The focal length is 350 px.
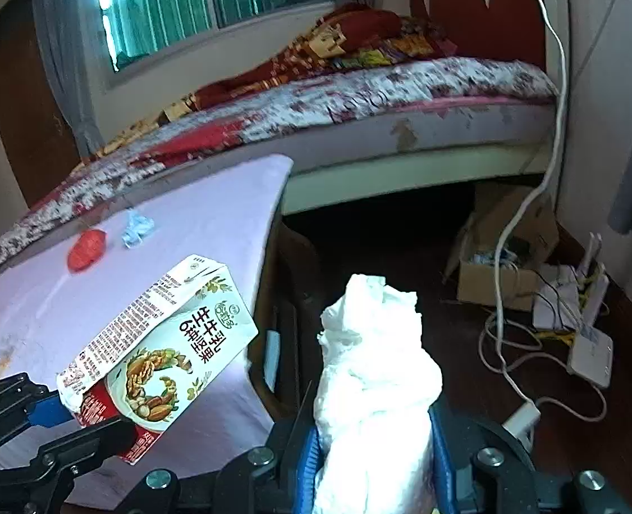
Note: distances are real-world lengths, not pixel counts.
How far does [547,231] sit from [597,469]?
56.6 centimetres

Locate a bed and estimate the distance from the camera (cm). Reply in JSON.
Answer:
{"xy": [369, 100], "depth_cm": 72.0}

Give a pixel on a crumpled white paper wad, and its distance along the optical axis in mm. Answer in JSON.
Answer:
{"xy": [375, 397], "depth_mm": 86}

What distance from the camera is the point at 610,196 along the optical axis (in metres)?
0.609

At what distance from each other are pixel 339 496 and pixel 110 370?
115 mm

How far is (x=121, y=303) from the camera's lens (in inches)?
15.98

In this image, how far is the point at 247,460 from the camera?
7.4 centimetres

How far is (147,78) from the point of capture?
1.898 m

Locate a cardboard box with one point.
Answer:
(509, 246)

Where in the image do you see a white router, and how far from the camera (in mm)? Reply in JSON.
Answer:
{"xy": [588, 341], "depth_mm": 567}

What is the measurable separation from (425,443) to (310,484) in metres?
0.033

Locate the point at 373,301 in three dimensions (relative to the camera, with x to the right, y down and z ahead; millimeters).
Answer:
(18, 14, 105)

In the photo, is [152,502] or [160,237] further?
[160,237]

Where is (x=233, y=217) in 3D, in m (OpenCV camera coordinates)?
(-0.123, -0.060, 0.499)

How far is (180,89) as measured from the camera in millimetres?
1952

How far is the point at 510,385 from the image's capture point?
602 mm

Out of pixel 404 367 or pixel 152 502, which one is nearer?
pixel 152 502

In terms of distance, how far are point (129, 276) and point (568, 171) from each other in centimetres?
106.2

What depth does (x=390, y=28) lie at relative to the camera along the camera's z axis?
4.044 feet

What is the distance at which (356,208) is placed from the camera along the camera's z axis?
1.324 meters

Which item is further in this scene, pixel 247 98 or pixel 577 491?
pixel 247 98
